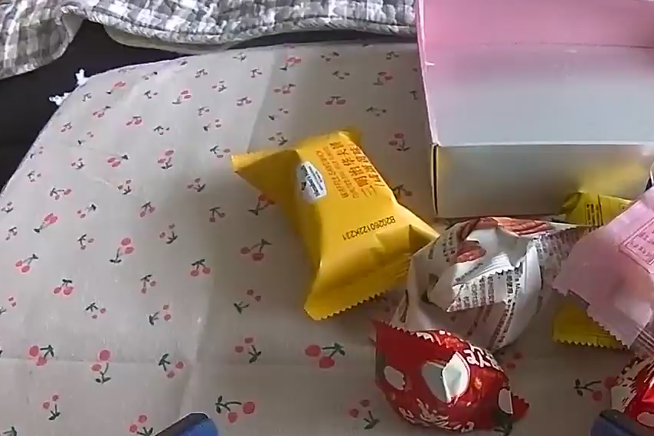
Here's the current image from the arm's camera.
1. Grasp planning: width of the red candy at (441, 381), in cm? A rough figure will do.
~4 centimetres
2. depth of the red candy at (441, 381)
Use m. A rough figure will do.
~0.19 metres
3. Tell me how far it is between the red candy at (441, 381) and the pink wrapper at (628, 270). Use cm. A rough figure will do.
~8 centimetres
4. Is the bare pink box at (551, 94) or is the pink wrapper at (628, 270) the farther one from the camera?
The bare pink box
